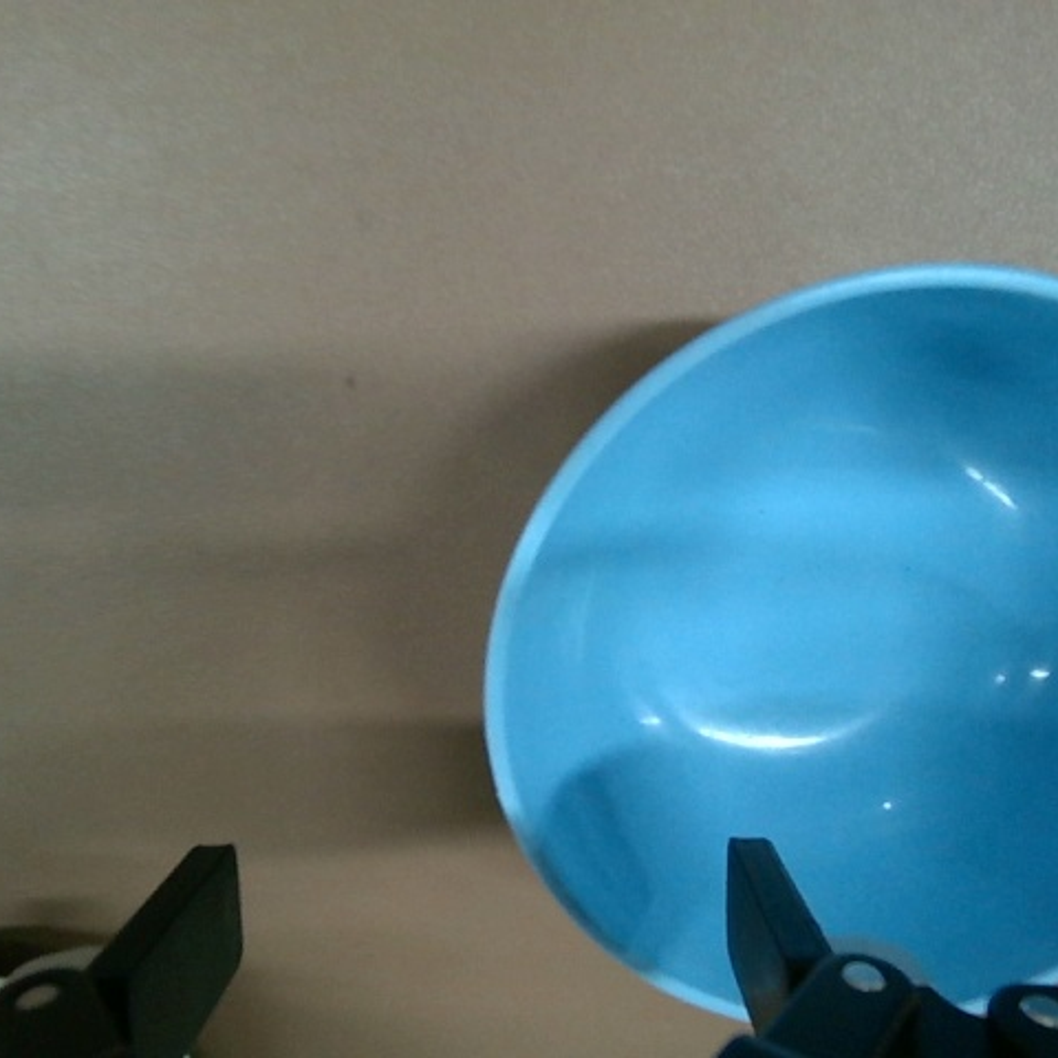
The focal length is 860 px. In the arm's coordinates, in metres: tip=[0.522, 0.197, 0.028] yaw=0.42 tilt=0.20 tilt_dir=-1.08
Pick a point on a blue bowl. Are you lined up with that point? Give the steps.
Blue bowl: pixel (873, 596)
Going straight down, the gripper lands at: (493, 758)
Gap right in the picture ≈ 0.084 m
Gap up in the picture ≈ 0.040 m
Picture right, in the arm's axes = (cos(yaw), sin(yaw)) = (cos(0.42), sin(0.42)) = (0.913, 0.408)
Picture up, in the arm's axes = (-sin(yaw), cos(yaw)) = (-0.408, 0.913)
Move = gap right × picture right + gap up × picture up = 0.084 × (0.913, 0.408) + 0.040 × (-0.408, 0.913) = (0.060, 0.071) m
Target = tip + move = (0.522, 0.197) + (0.060, 0.071) = (0.582, 0.268) m
Length of the move = √(0.060² + 0.071²) = 0.093 m
Lined up (within 0.02 m)? 0.093 ≥ 0.02, so no
